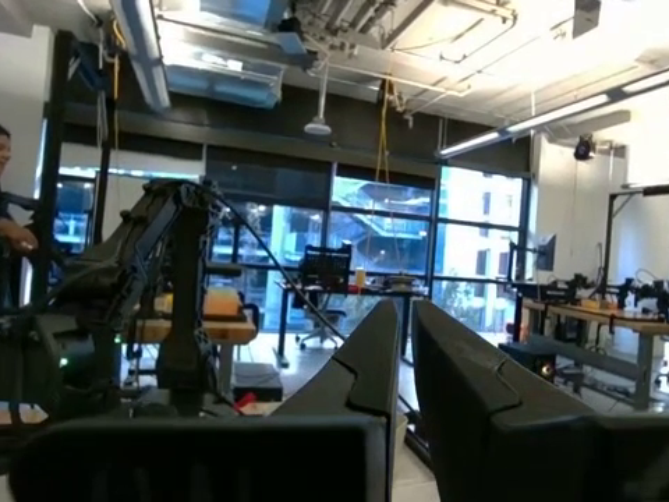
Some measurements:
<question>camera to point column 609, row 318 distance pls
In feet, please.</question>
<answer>9.5ft.</answer>
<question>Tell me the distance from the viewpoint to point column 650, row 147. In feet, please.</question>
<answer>15.7ft.</answer>
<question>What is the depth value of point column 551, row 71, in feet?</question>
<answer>12.8ft.</answer>
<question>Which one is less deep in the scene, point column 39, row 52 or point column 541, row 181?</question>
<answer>Point column 39, row 52.</answer>
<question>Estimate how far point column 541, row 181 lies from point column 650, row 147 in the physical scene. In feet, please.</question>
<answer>4.2ft.</answer>
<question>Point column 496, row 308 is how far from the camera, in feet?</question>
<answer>16.4ft.</answer>
